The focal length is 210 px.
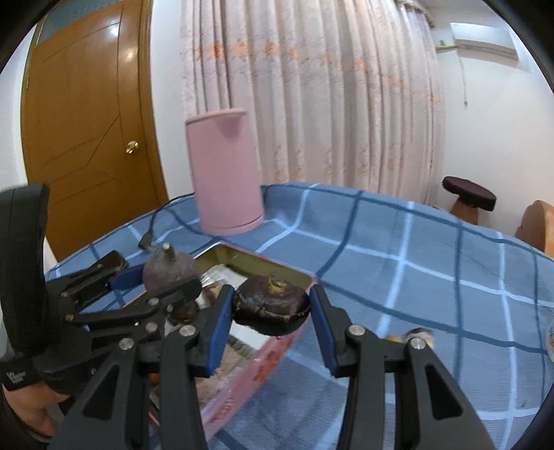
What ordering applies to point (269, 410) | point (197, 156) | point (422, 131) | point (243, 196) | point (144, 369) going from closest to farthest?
point (144, 369) → point (269, 410) → point (197, 156) → point (243, 196) → point (422, 131)

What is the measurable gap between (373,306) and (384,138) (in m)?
1.512

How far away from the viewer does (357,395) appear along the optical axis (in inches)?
1.75

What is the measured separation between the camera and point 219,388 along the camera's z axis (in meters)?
0.153

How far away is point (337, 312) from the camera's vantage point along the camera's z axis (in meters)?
0.089

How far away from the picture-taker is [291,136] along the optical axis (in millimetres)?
1058

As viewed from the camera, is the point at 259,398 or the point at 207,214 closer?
the point at 259,398

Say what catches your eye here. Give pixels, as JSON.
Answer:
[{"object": "wooden door", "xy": [87, 138]}]

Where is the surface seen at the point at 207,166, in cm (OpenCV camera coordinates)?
(-11.0, -12.3, 34.4)

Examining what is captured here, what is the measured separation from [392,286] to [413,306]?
43mm

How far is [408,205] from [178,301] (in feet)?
1.258

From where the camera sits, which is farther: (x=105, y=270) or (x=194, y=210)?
(x=194, y=210)

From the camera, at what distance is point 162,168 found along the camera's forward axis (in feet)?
3.104

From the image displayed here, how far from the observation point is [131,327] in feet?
0.289

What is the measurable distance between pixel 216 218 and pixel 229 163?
0.106 metres

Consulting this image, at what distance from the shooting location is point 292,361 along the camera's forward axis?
0.585 feet

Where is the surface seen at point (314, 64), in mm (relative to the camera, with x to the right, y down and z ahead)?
(249, -987, 896)

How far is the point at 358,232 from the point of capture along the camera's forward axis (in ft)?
1.139
